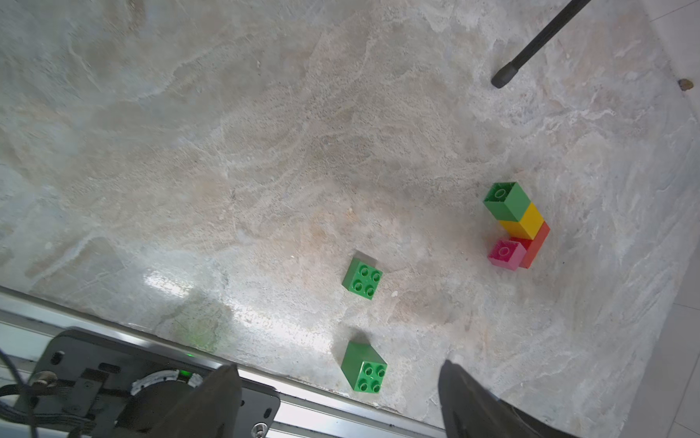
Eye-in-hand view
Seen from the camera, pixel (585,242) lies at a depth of 45.5 centimeters.
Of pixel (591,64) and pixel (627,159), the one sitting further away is pixel (627,159).
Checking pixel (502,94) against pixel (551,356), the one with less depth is pixel (502,94).
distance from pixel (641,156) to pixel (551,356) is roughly 36.9 centimeters
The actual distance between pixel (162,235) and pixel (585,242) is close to 60.8 centimeters.
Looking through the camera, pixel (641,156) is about 48.8 centimeters away.
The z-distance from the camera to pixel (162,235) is 21.6 centimeters.
